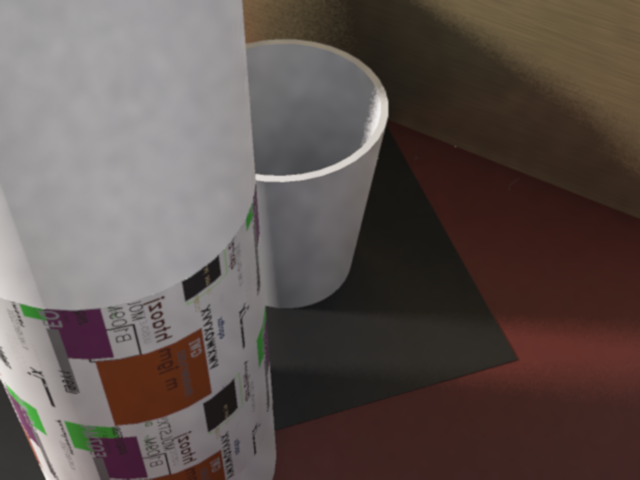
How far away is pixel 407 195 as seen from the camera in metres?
0.49

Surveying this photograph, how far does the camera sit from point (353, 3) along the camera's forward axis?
44.2 centimetres

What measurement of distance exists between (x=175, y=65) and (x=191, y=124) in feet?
0.06

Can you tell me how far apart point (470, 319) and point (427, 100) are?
0.375 feet

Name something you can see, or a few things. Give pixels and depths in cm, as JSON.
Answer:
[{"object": "cup", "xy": [307, 134], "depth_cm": 44.4}]

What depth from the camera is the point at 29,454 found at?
393mm

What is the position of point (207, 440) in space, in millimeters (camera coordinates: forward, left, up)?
(312, 36, -63)

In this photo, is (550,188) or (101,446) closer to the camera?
(101,446)

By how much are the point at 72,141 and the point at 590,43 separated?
0.24m

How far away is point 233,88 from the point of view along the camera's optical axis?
232 millimetres

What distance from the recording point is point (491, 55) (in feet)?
1.38

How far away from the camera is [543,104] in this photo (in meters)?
0.43

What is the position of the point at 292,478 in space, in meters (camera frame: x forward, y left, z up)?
(0.386, 0.011, -0.093)

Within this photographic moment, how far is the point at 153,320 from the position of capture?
10.09 inches

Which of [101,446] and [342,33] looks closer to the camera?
[101,446]

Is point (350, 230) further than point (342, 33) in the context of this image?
No

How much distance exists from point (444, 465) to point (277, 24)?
0.23m

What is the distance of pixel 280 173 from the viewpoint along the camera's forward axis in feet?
1.51
